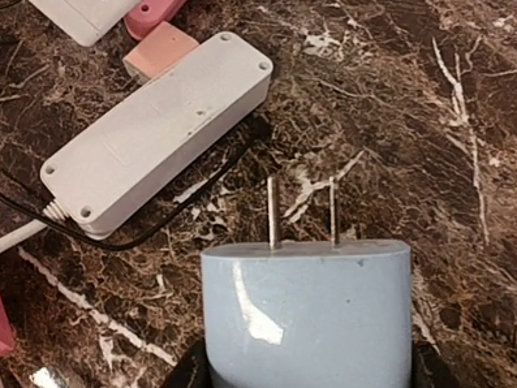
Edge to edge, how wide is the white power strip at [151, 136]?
56 millimeters.

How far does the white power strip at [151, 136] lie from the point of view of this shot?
246 millimeters.

